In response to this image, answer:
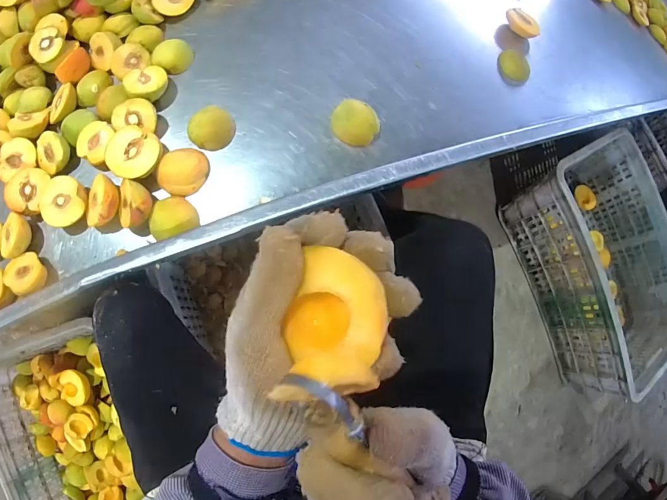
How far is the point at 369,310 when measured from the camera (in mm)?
189

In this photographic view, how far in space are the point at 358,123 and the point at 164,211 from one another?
0.26 meters

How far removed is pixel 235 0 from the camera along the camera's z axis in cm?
51.4

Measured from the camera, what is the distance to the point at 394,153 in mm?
489

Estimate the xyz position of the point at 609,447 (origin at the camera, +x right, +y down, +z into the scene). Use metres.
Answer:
(0.825, 0.506, 0.792)

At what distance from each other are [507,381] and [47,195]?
38.01 inches

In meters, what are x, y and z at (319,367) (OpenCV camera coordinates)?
(-0.004, 0.045, 0.145)

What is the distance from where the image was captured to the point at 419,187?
0.90 metres

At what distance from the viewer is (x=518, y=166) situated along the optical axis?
2.964 ft

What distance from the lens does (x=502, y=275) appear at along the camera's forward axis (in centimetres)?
86.9

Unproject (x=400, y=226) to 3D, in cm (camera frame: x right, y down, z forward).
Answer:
(10.0, -3.6, 57.6)

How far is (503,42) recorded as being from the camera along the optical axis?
0.53 m

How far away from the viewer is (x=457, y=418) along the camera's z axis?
0.43m

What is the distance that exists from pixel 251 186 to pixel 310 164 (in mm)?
78

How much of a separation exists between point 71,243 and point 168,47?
30.4cm

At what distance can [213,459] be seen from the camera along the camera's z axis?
21.7 cm

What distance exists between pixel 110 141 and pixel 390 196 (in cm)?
61.2
